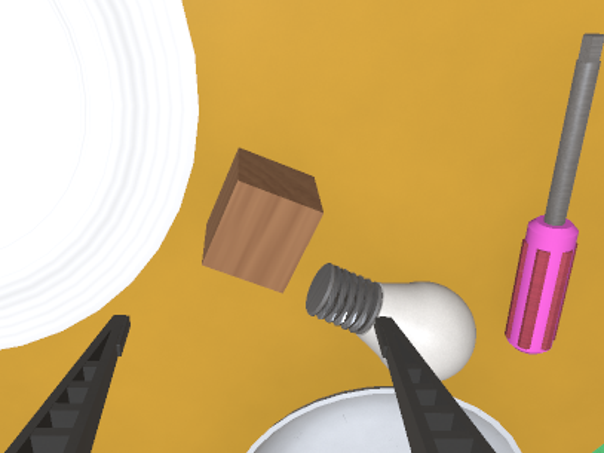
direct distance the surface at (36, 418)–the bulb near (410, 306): 0.17 metres
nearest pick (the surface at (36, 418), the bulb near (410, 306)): the surface at (36, 418)
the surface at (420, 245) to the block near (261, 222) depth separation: 0.06 metres
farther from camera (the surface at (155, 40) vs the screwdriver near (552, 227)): the screwdriver near (552, 227)
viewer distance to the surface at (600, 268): 0.32 metres
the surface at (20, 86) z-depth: 0.25 metres
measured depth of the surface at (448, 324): 0.28 metres
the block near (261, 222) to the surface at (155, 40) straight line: 0.08 metres
